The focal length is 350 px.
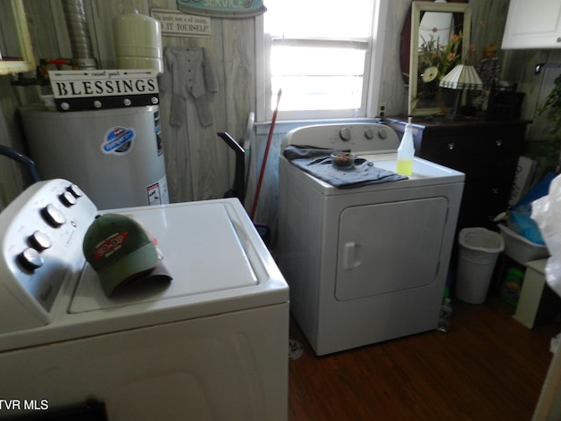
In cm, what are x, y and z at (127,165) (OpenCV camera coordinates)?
(-66, -19, 152)

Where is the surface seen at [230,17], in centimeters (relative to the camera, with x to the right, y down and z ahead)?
(-29, -110, 201)

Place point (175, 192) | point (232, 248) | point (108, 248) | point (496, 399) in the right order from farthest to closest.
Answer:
point (175, 192) → point (496, 399) → point (232, 248) → point (108, 248)

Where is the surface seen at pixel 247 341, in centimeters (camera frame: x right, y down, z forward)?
(-8, 30, 81)

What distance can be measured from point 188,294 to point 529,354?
6.27ft

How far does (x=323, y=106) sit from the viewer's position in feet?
8.06

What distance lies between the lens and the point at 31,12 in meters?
1.71

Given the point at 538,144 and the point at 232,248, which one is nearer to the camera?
the point at 232,248

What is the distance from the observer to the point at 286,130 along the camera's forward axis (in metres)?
2.34

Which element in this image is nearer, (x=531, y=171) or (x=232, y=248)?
(x=232, y=248)

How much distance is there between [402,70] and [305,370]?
2048 millimetres

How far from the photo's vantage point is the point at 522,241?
209 cm

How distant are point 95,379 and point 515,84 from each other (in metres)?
2.85

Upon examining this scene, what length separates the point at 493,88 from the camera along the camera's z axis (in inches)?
91.2

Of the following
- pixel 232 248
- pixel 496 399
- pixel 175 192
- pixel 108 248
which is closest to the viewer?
pixel 108 248

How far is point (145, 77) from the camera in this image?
1514 mm

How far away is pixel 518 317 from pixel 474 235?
0.54 metres

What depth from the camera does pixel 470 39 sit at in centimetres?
254

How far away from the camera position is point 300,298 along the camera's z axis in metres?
1.93

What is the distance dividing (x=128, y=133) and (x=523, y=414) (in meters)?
2.07

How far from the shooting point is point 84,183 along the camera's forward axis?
1.46 m

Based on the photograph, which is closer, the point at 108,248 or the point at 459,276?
the point at 108,248

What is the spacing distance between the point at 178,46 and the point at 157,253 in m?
1.55
